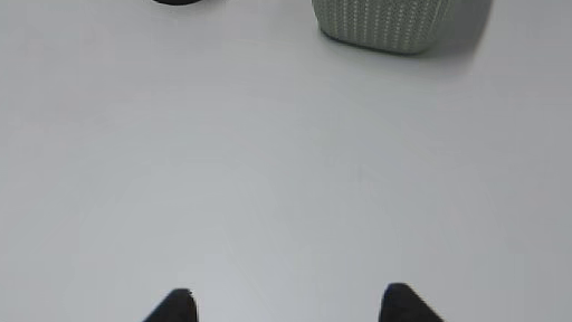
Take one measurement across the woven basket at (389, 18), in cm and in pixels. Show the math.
True size ≈ 12.7 cm
Opposite edges: (314, 10), (453, 10)
Size in pixels = 453 − 314 = 139 px
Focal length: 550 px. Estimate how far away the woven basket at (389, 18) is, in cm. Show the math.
Depth = focal length × true size / size in pixels = 550 × 12.7 / 139 = 50.3 cm
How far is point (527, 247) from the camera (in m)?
0.398
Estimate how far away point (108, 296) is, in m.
0.374
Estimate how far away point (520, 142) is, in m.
0.461
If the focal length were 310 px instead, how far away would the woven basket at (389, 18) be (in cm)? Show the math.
Depth = focal length × true size / size in pixels = 310 × 12.7 / 139 = 28.3 cm
